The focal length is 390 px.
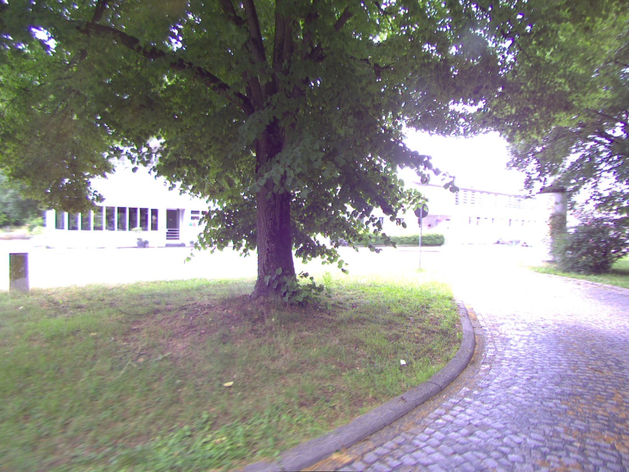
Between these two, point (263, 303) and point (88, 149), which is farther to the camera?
point (88, 149)

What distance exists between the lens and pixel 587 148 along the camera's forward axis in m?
13.1

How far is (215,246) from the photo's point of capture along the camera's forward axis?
8.01 m

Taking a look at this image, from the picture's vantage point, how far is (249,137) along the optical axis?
4.59 m

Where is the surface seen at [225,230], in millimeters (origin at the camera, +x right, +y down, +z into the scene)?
(-1814, -100, 7992)

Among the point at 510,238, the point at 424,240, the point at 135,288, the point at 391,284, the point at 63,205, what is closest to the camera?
the point at 63,205

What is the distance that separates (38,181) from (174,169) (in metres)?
2.12

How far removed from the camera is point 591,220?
15.3 meters

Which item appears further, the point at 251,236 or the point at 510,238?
the point at 510,238

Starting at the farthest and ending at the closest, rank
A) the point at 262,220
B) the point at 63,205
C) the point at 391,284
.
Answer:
1. the point at 391,284
2. the point at 63,205
3. the point at 262,220

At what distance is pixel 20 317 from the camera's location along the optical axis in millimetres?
5949

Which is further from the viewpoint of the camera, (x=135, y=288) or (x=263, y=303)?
(x=135, y=288)

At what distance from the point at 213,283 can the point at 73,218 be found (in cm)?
325

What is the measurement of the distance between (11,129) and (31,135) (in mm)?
659

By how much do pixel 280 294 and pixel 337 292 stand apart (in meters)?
2.36

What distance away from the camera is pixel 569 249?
16.2 m

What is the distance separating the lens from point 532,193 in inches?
686

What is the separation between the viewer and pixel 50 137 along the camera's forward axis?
28.1 ft

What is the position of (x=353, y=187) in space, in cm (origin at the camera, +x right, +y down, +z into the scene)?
(56, -67, 555)

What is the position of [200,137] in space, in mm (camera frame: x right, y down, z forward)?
(-1636, -1356, 5601)

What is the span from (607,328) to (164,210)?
2633cm

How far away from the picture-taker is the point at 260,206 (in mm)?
6594

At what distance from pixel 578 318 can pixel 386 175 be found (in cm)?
440
